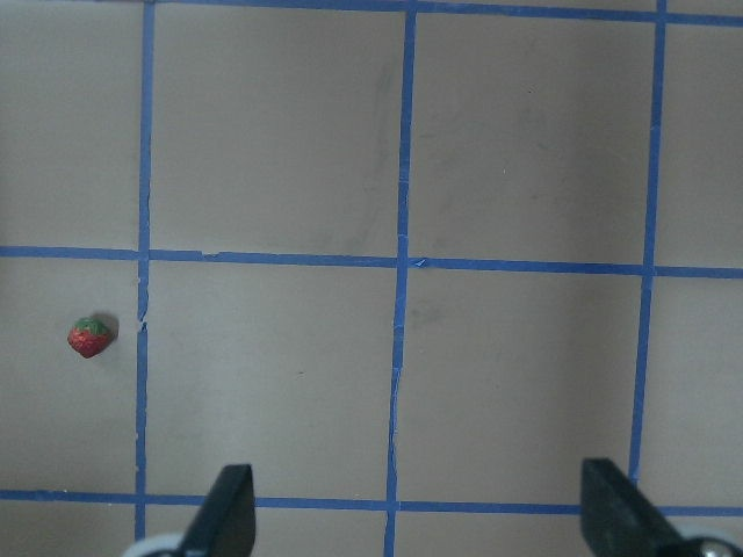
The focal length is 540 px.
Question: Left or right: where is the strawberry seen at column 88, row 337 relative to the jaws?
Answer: Left.

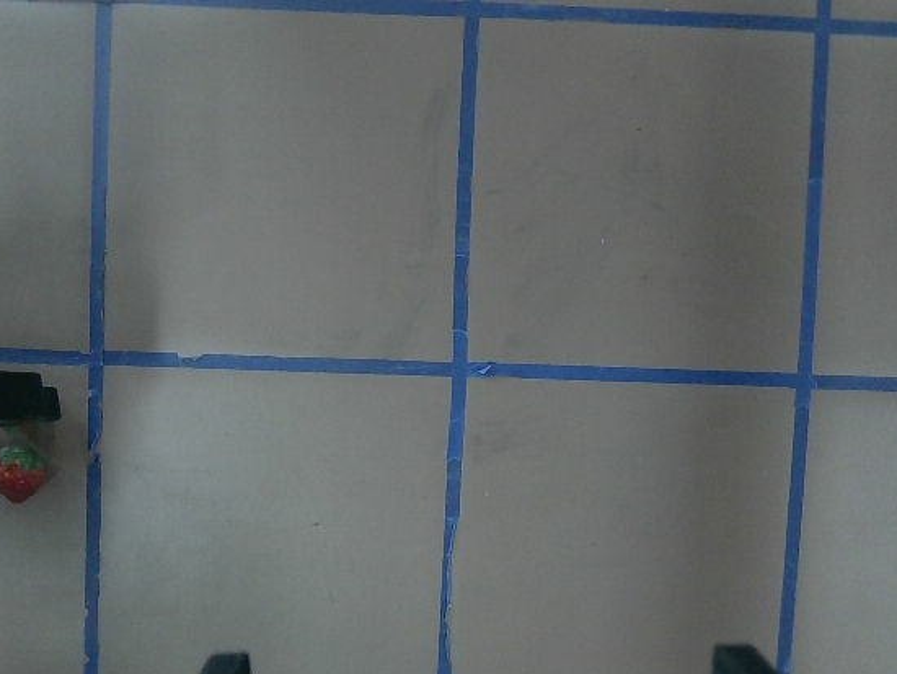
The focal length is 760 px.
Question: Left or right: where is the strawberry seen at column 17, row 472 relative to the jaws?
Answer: Left.

